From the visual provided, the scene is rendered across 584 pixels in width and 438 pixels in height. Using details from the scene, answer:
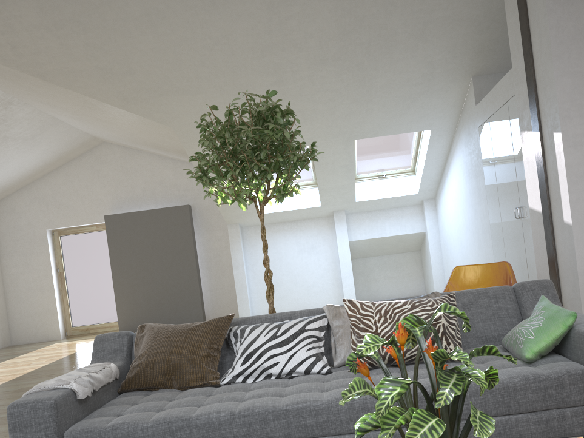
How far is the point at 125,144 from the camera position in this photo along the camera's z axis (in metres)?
10.3

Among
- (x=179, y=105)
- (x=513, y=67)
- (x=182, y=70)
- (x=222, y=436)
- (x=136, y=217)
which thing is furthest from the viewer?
(x=136, y=217)

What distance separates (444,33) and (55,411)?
5.18 meters

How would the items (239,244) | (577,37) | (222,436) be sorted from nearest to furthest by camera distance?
(222,436)
(577,37)
(239,244)

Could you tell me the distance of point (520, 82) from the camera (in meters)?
4.51

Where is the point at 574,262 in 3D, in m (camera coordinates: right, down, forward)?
(2.04, 0.31, 3.76)

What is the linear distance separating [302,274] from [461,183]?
334 centimetres

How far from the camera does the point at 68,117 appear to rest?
858 cm

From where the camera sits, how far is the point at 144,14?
17.3 ft

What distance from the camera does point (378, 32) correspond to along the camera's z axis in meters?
5.68

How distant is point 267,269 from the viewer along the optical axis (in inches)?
132

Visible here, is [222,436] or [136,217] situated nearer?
[222,436]

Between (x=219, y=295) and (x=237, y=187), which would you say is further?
(x=219, y=295)

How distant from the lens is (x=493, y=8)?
5.49m

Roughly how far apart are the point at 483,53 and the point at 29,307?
30.5 feet

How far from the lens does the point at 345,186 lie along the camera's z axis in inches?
337

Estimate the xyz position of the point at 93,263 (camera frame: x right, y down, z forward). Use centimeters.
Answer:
(-391, 89, 1085)

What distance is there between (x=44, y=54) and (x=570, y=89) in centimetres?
484

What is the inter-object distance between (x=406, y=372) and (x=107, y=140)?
10.1 m

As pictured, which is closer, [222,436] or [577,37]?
[222,436]

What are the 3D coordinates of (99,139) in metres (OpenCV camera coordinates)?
(-3.62, -1.47, 10.58)

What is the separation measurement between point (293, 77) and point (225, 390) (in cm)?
446

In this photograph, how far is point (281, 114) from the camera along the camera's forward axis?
314 cm
